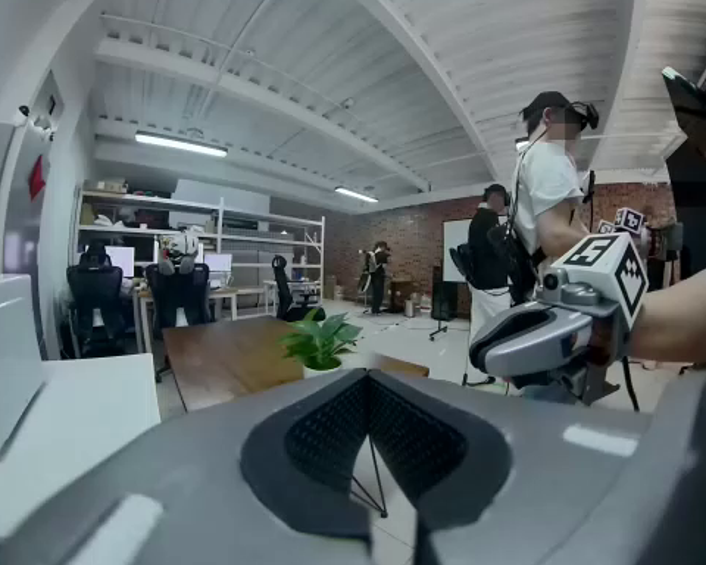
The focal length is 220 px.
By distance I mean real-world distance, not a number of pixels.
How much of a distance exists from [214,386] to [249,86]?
2642 millimetres

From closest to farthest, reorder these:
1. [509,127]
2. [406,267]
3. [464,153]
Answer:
[509,127] → [464,153] → [406,267]

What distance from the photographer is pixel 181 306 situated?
5.281 feet

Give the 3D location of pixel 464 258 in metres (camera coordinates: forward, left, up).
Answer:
(1.688, -0.903, 0.189)

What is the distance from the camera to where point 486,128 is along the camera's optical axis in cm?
229.1

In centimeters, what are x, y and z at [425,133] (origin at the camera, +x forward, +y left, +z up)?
(263.8, -101.3, 208.6)

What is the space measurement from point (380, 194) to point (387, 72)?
3594 millimetres

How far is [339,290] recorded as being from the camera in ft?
20.029

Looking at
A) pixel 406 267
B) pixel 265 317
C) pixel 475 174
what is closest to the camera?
pixel 265 317

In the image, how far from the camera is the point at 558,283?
0.594 feet

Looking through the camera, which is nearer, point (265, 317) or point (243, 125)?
point (265, 317)

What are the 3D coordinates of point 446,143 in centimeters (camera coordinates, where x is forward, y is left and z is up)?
(284.3, -140.9, 209.5)

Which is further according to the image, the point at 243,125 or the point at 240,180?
the point at 240,180

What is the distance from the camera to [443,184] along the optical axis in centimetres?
446.4

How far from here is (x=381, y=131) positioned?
2697 millimetres

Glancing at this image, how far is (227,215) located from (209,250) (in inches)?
26.03

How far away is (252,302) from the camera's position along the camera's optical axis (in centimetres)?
487.8

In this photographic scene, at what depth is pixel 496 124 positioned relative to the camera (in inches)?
85.01

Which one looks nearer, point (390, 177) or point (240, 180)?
point (240, 180)

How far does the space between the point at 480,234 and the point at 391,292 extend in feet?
11.332

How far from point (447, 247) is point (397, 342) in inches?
60.06

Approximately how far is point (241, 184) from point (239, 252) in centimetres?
140.5

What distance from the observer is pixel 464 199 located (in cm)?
397.2
